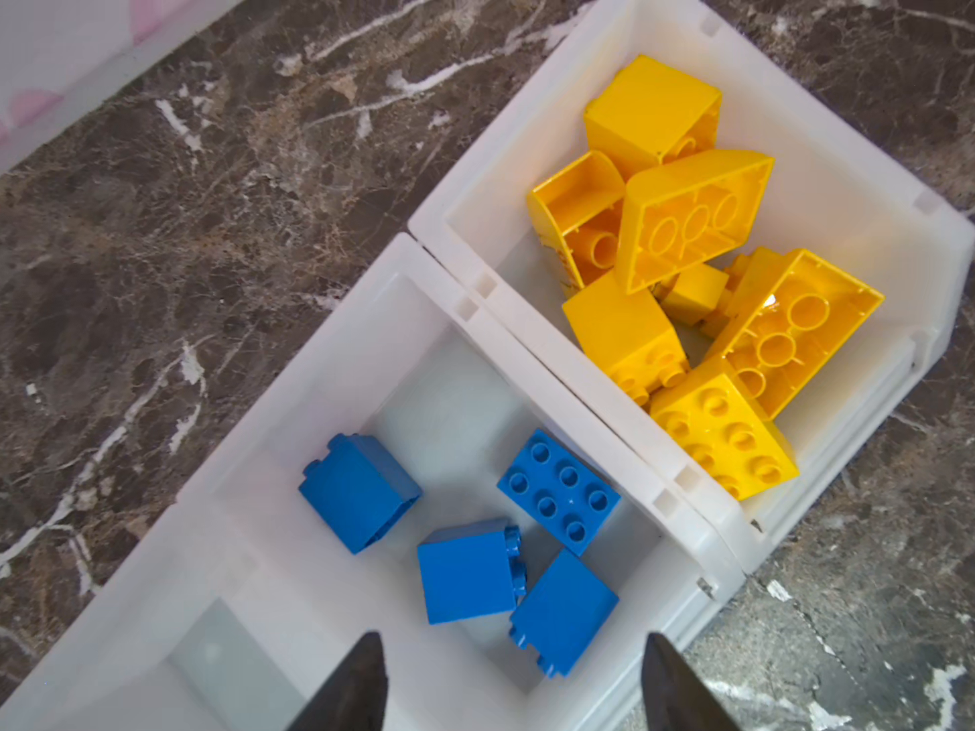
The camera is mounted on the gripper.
Q1. From the camera's viewpoint, should the blue brick at (559,618) be moved left or right to close the sideways gap to the yellow brick at (711,417)?
A. right
B. left
A1. A

Q2. Which way should a wrist camera swing, left or right, to re-center its view from the blue lego at (359,487) to the blue brick at (559,618)?
A. right
B. left
A2. A

Q3. To find the yellow brick at (711,417) in a copy of this photo rotated 180 degrees, should you look on the left or right?
A. left
B. right
A3. A

Q4. If someone viewed this photo upside down, would the yellow brick at (711,417) look higher than the blue brick at (559,618) to them?
A. yes
B. no
A4. B

Q5. From the camera's view, to which side is the blue lego at (359,487) displaced from the gripper, right or left?
A. right
B. left
A5. B

